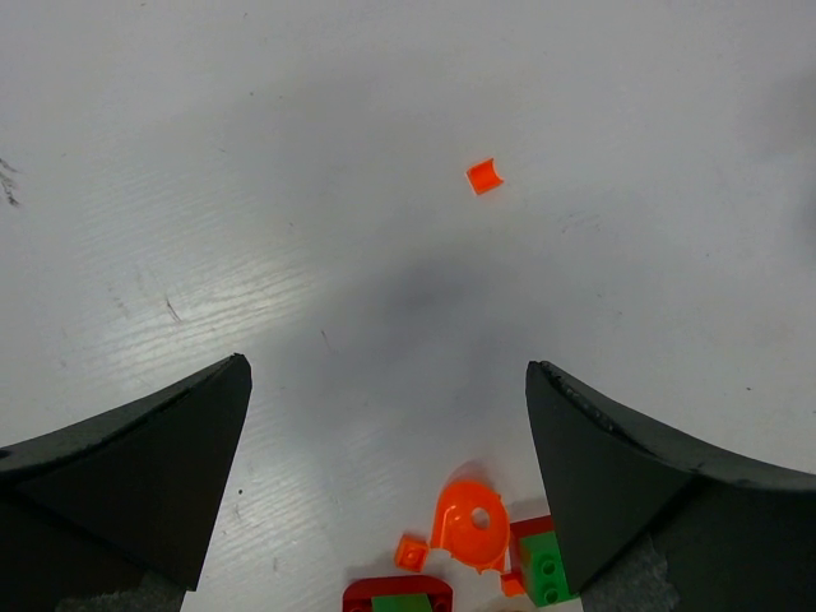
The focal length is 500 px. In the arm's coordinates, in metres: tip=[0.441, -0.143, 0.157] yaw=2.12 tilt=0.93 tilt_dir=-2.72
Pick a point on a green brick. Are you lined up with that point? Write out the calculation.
Green brick: pixel (545, 565)
Going straight down, the gripper lands at: (357, 347)
Gap right in the picture ≈ 0.103 m
Gap up in the picture ≈ -0.118 m
Picture right, in the arm's axes = (cos(yaw), sin(yaw)) = (cos(2.12), sin(2.12)) = (-0.522, 0.853)
Picture up, in the arm's axes = (-sin(yaw), cos(yaw)) = (-0.853, -0.522)
Move = gap right × picture right + gap up × picture up = 0.103 × (-0.522, 0.853) + (-0.118) × (-0.853, -0.522) = (0.047, 0.149) m
Goal = tip + move = (0.441, -0.143) + (0.047, 0.149) = (0.488, 0.006) m
Distance to move = √(0.047² + 0.149²) = 0.156 m
Lined up (within 0.02 m)? 0.156 ≥ 0.02, so no
